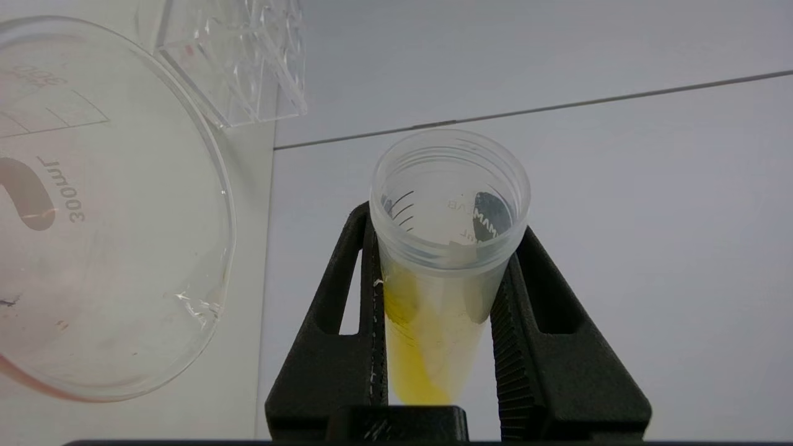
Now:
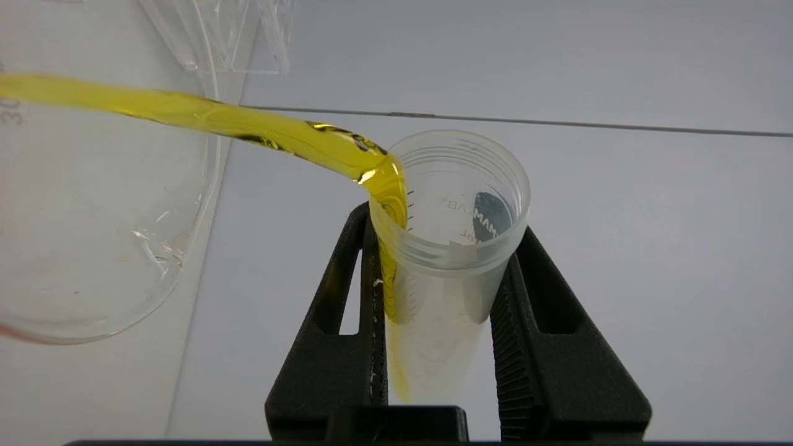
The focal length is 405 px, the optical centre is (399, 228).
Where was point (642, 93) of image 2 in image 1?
[669, 50]
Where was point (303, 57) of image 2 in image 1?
[321, 92]
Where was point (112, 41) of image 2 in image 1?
[149, 124]
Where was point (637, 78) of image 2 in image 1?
[661, 36]
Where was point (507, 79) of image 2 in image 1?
[521, 69]
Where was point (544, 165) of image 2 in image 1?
[575, 147]
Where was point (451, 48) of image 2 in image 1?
[460, 51]
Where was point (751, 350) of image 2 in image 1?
out of view
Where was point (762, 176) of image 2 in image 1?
out of view
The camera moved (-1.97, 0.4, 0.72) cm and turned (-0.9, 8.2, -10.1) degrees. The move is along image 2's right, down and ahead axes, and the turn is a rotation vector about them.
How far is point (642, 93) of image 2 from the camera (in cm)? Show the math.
Match in image 1: (669, 50)
Lens distortion: small
With the camera's turn undone = (669, 50) rotated by (0.9, -8.2, 10.1) degrees = (618, 99)
Disparity in x = 618 − 642 = -24 px
Pixels from centre = 618 − 399 = 219 px
Depth = (focal length × move right − pixels from centre × move ahead) ÷ disparity = (405 × (-1.97) − 219 × 0.72) ÷ (-24) = (-797.85 − 157.68) ÷ (-24) = -955.53 ÷ (-24) = 39.8 cm
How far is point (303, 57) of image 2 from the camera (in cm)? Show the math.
Match in image 1: (321, 92)
Lens distortion: small
With the camera's turn undone = (321, 92) rotated by (0.9, -8.2, 10.1) degrees = (286, 63)
Disparity in x = 286 − 303 = -17 px
Pixels from centre = 286 − 399 = -113 px
Depth = (focal length × move right − pixels from centre × move ahead) ÷ disparity = (405 × (-1.97) − (-113) × 0.72) ÷ (-17) = (-797.85 − (-81.36)) ÷ (-17) = -716.49 ÷ (-17) = 42.1 cm
